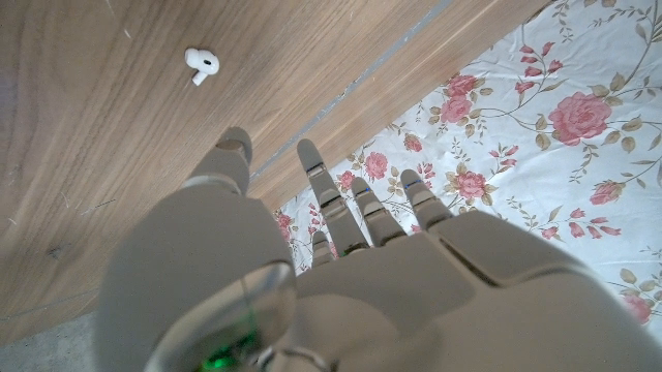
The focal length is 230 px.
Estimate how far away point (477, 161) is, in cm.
49.5
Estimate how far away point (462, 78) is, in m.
0.50
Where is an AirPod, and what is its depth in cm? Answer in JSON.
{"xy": [200, 63], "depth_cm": 17.5}
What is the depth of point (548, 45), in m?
0.44
